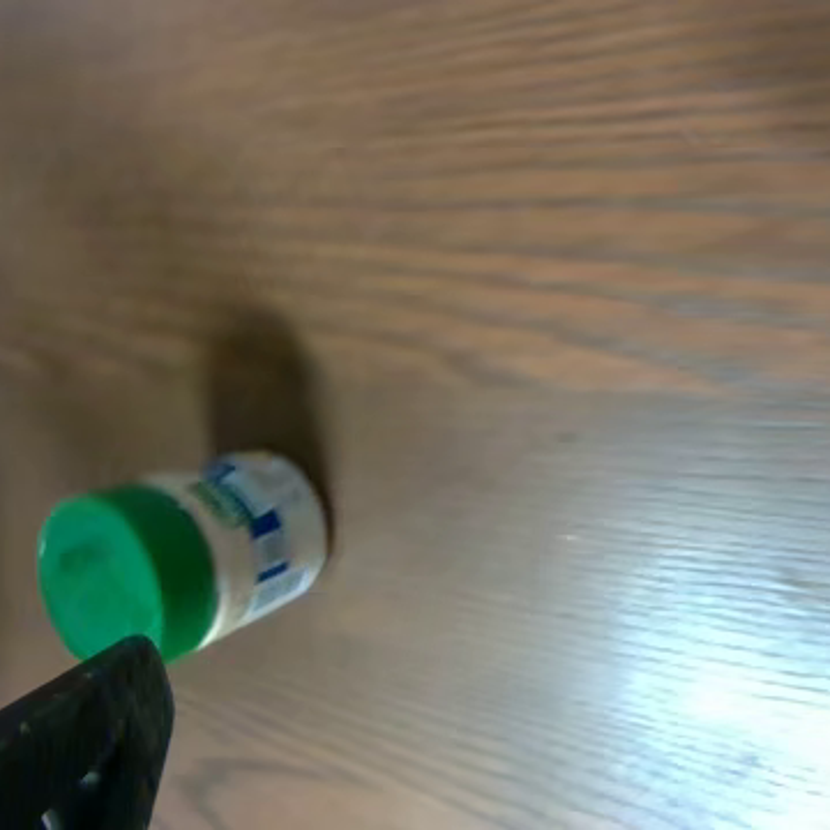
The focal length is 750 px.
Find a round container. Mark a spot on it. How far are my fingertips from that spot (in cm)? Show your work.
Where the fingertips would meet: at (522, 686), depth: about 9.5 cm
Round container: at (178, 552), depth: about 24.7 cm
Forward = object depth - fingertip depth = 24.7 - 9.5 = 15.2 cm
Right of the fingertips: about -11.4 cm
Down from the fingertips: about 1.2 cm
Total distance = sqrt(forward^2 + right^2 + down^2) = sqrt(15.2^2 + (-11.4)^2 + 1.2^2) = 19.0 cm
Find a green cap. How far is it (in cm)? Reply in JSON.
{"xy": [127, 586], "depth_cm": 24.4}
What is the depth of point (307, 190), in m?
0.29
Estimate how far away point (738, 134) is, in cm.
21.7
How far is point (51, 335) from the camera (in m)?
0.38
